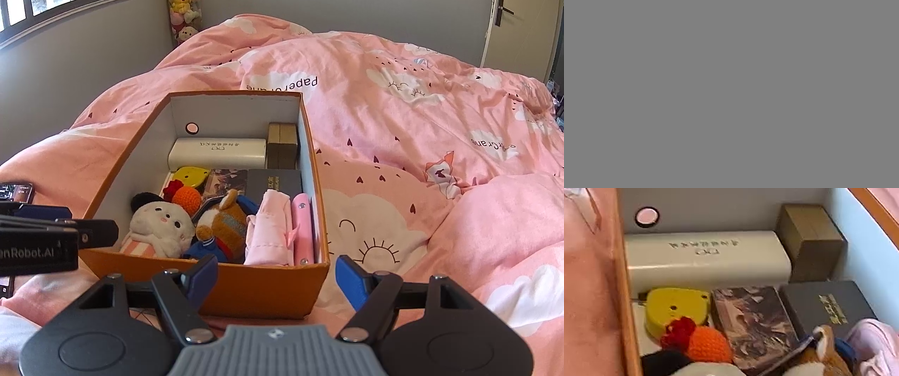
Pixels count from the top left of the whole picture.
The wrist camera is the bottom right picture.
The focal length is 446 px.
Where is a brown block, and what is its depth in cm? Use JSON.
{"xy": [813, 241], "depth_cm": 39.6}
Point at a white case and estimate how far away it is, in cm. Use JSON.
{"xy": [709, 258], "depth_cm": 39.9}
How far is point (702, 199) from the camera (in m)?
0.406
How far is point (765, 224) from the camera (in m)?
0.445
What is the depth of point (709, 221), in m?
0.428
